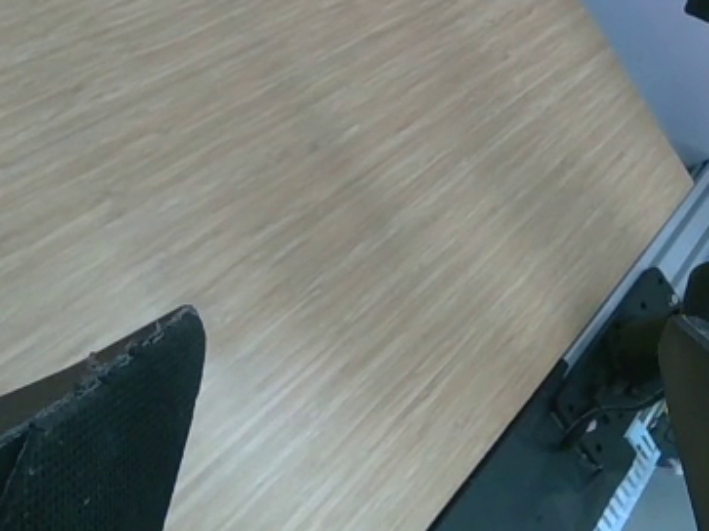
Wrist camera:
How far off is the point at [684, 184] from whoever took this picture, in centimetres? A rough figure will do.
76

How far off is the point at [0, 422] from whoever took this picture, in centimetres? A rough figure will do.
10

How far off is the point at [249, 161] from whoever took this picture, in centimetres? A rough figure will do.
51

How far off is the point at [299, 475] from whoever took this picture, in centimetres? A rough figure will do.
47

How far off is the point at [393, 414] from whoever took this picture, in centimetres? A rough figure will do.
51

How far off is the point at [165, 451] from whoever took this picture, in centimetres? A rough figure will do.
13

